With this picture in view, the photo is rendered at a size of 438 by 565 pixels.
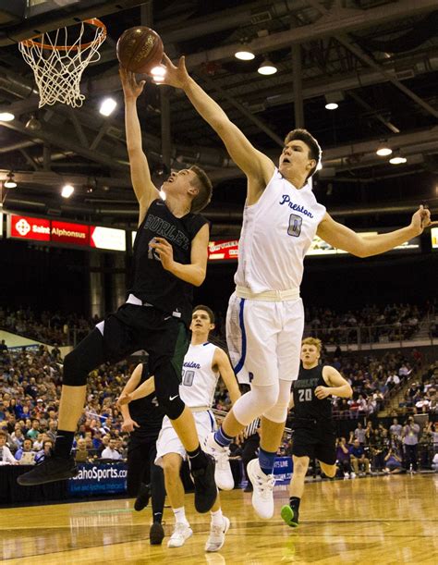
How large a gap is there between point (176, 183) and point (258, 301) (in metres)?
1.10

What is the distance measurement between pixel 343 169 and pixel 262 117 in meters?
4.08

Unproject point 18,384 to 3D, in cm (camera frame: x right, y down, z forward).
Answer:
(-578, 292, 2245)

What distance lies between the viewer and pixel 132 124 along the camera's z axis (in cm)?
550

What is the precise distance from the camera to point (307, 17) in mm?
18391

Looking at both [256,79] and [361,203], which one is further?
[361,203]

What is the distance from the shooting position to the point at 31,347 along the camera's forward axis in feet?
96.6

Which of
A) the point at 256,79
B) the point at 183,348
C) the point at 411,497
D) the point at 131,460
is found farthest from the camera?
the point at 256,79

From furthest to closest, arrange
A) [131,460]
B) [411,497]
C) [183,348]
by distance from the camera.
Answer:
[411,497]
[131,460]
[183,348]

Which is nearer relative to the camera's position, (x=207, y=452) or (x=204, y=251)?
(x=204, y=251)

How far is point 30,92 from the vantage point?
1736 centimetres

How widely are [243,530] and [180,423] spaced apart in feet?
9.01

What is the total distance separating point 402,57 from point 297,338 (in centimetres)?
1613

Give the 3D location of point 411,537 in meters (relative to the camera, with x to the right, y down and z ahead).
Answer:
(1.53, 2.03, 6.20)

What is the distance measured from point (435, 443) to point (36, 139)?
14.2m

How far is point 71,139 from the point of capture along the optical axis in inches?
790

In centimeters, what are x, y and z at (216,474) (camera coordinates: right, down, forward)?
(-2, 153, 623)

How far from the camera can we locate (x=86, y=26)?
543 inches

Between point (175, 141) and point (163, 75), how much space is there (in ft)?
74.6

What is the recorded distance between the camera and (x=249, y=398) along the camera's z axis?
5.52 meters

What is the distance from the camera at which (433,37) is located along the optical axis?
1909 cm

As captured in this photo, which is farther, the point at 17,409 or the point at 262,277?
the point at 17,409

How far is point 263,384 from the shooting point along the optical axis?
5336 mm
